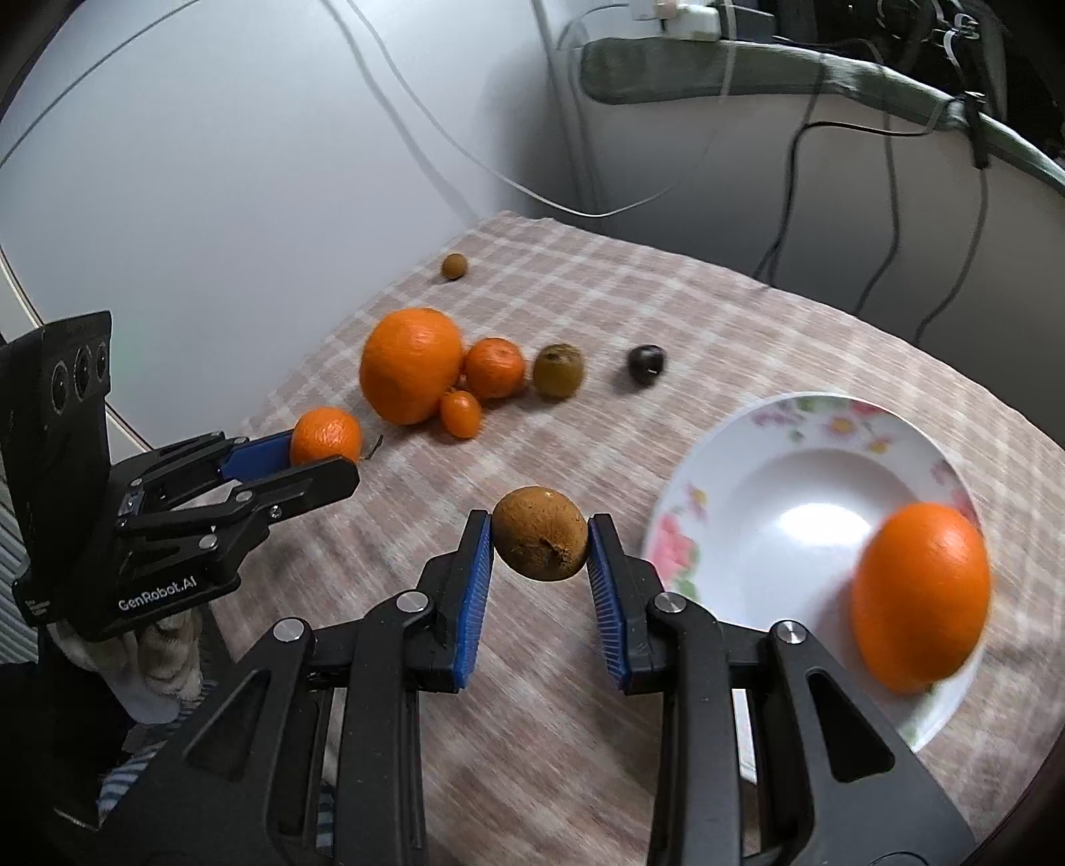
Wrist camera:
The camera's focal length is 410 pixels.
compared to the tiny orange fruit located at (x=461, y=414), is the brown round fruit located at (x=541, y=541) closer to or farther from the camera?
closer
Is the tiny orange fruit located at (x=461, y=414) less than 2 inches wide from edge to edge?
yes
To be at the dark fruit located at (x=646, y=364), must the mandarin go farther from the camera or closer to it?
farther
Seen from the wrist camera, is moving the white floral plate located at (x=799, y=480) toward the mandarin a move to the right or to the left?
left
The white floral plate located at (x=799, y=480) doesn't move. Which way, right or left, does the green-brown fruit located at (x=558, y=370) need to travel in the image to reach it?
right
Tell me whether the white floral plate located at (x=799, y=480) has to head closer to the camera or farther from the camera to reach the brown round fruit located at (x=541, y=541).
closer
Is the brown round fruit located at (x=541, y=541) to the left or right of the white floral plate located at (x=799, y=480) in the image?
left
